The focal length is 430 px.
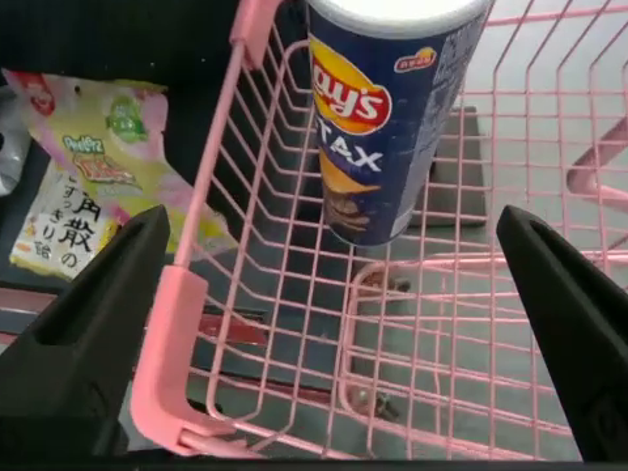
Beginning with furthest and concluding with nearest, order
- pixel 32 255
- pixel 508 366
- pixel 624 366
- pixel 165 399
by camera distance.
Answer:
pixel 508 366
pixel 32 255
pixel 165 399
pixel 624 366

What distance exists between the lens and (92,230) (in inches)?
19.12

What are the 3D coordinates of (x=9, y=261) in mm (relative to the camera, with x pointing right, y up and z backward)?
(-376, -32, -522)

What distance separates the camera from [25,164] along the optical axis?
579 mm

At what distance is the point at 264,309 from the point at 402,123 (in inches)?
11.27

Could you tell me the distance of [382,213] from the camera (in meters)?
0.277

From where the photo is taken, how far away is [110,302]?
0.284 feet

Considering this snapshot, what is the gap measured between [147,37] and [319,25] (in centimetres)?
42.6

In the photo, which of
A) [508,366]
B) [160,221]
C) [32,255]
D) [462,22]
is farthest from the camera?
[508,366]

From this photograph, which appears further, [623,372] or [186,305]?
[186,305]

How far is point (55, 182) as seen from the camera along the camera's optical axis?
516mm

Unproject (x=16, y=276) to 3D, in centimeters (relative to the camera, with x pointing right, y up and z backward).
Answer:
(-36.1, -5.0, -51.1)

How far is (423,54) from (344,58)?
0.094 feet

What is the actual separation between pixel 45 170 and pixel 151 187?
317 mm

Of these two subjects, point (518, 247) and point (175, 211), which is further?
point (175, 211)

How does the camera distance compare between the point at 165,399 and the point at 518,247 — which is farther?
the point at 165,399

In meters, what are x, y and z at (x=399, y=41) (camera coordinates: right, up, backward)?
(0.030, 0.067, -0.151)

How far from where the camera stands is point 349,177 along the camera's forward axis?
9.46 inches

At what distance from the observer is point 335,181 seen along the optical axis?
0.255 m

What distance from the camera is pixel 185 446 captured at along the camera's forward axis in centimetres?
18.3

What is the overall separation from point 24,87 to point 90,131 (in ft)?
0.251

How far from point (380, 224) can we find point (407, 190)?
4.1 centimetres

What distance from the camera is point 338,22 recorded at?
0.152 metres
